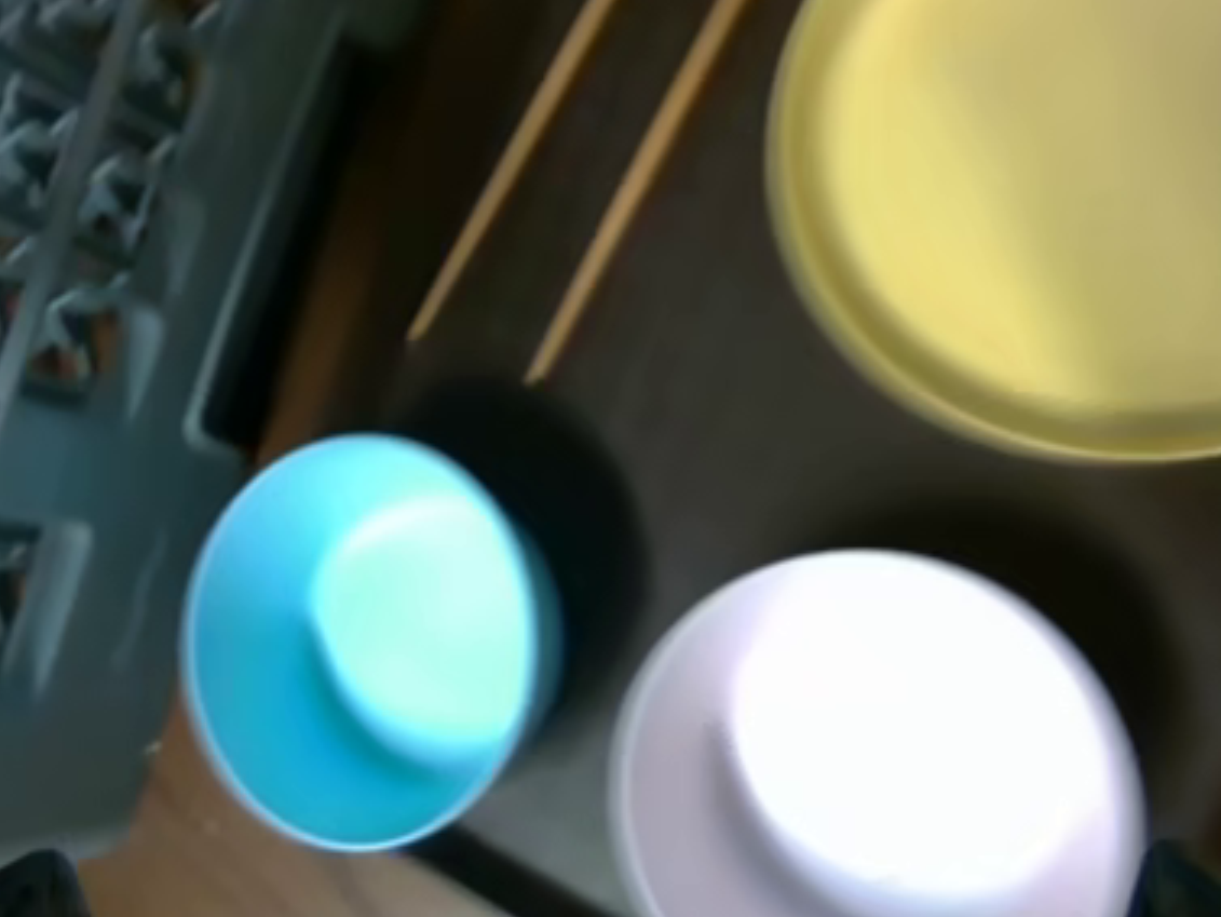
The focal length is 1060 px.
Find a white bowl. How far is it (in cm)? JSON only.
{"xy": [879, 798], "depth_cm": 28.4}
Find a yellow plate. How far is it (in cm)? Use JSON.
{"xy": [1167, 202], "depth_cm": 27.1}
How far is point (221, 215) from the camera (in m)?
0.338
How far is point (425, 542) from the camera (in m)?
0.340
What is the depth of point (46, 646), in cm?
33.9
